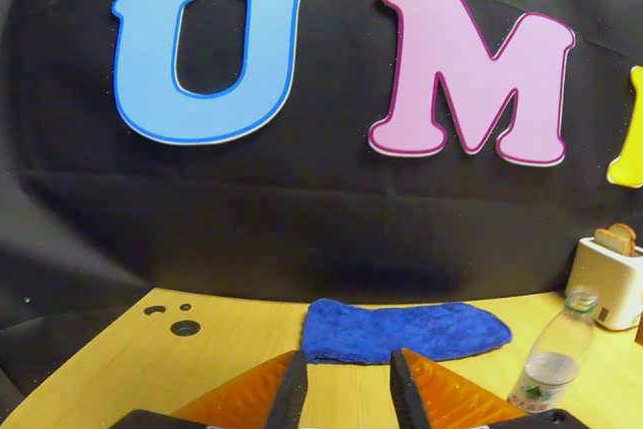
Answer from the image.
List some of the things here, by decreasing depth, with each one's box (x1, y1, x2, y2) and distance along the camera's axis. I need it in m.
- blue towel: [301, 299, 513, 365]; 0.490 m
- clear plastic bottle: [508, 286, 598, 414]; 0.207 m

